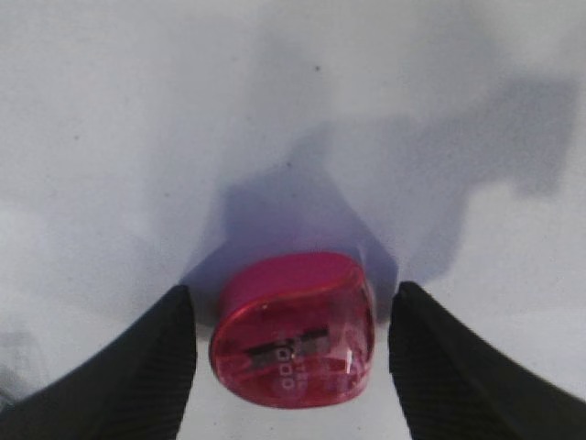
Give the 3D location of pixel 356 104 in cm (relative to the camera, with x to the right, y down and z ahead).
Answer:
(1.4, -2.2, 10.2)

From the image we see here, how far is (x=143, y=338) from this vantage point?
90mm

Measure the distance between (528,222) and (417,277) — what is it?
1.23 inches

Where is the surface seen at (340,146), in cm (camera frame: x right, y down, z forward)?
(1.1, -1.3, 10.6)

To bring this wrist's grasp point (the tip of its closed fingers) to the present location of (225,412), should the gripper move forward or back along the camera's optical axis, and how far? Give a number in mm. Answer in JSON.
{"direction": "forward", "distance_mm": 18}

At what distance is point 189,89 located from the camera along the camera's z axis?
99 millimetres

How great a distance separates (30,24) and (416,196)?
0.093 m

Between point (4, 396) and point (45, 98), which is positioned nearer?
point (45, 98)

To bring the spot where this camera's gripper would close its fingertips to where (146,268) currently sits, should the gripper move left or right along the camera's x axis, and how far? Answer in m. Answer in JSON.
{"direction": "left", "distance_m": 0.037}

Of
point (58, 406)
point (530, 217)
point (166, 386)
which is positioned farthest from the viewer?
point (530, 217)

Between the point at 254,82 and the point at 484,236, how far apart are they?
70 mm

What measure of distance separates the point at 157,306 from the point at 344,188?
52 millimetres

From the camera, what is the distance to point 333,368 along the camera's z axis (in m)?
0.113

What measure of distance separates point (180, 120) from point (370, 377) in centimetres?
9.2

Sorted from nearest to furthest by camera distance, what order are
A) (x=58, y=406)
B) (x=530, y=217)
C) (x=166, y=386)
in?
1. (x=58, y=406)
2. (x=166, y=386)
3. (x=530, y=217)

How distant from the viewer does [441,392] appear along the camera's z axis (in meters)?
0.086

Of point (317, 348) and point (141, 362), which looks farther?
point (317, 348)

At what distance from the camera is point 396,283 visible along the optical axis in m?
0.122

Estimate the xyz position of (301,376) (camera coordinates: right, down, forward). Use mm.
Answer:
(2, 43, 112)

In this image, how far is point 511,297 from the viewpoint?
0.411 feet

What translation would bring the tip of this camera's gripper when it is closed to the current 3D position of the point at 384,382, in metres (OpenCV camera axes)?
(0.028, 0.029, 0.015)

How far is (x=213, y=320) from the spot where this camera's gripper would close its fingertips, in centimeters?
2.3

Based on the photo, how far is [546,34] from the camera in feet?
0.319

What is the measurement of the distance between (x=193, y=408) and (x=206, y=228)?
0.203 feet

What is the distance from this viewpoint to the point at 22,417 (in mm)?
65

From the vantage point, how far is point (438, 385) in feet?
0.288
